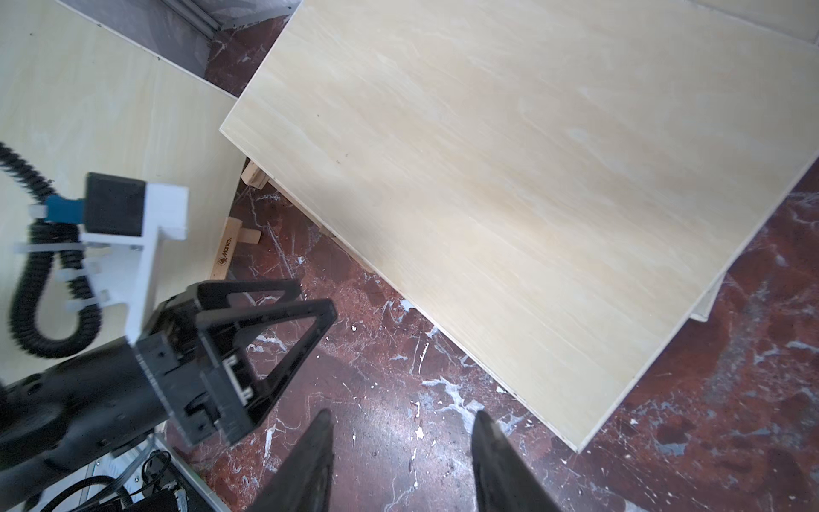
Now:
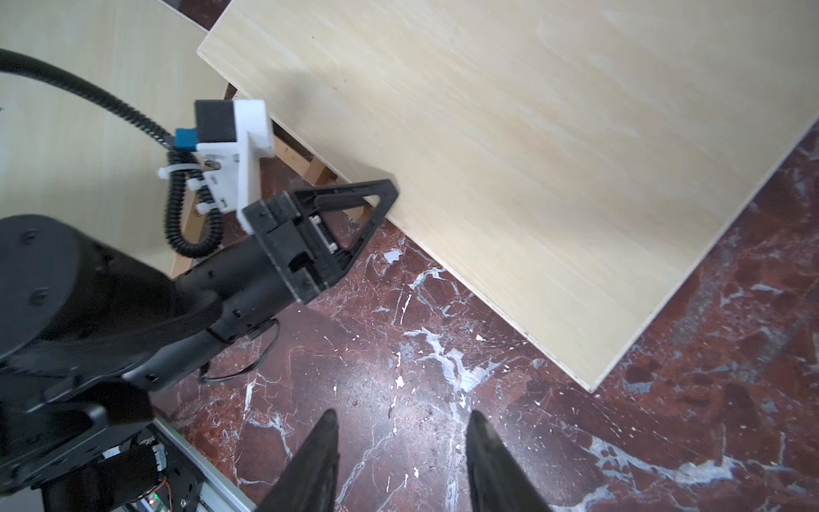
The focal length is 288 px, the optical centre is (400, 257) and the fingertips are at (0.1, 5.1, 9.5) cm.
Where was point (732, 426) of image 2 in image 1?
[779, 496]
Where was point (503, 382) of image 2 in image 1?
[526, 437]
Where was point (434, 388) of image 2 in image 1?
[455, 441]
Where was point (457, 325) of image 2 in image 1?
[476, 376]
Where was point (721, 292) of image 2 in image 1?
[753, 349]
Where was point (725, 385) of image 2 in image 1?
[768, 450]
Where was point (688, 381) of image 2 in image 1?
[726, 444]
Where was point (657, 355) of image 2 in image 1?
[689, 414]
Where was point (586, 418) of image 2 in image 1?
[617, 480]
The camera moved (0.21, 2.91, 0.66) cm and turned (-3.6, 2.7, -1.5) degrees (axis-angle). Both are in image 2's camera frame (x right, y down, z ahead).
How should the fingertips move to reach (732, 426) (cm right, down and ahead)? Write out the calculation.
In image 1: (779, 496)
Lens distortion: small, but non-square pixels can throw off triangulation
Depth by eye ≈ 20.1 cm
Right of the camera ≈ 23.3 cm
Down from the camera ≈ 11.0 cm
Offset = (right, down, depth) − fingertips = (23.3, 11.0, 20.1) − (0.1, 5.1, 9.5) = (23.2, 5.9, 10.6) cm
Between the fingers? no
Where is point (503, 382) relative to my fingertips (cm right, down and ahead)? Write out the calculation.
In image 1: (526, 437)
Lens distortion: small, but non-square pixels can throw off triangulation
Depth by eye ≈ 26.2 cm
Right of the camera ≈ 9.4 cm
Down from the camera ≈ 10.6 cm
Offset = (right, down, depth) − fingertips = (9.4, 10.6, 26.2) − (0.1, 5.1, 9.5) = (9.3, 5.5, 16.7) cm
Between the fingers? no
